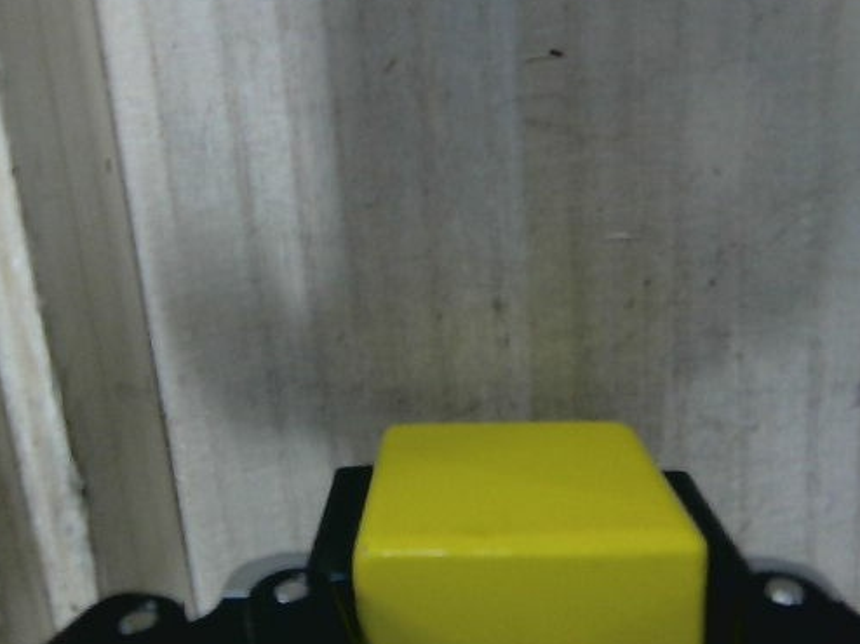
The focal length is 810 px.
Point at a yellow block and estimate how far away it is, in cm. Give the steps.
Position in the image: (523, 547)
Endpoints: (357, 546), (705, 546)
Size in the image = 705 - 357 = 348 px
Physical size: about 5.0 cm
Distance = focal length * physical size / size in the image = 810 * 5.0 / 348 = 11.6 cm
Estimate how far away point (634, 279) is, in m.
0.16
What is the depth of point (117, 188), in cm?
15.2
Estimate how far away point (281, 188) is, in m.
0.15
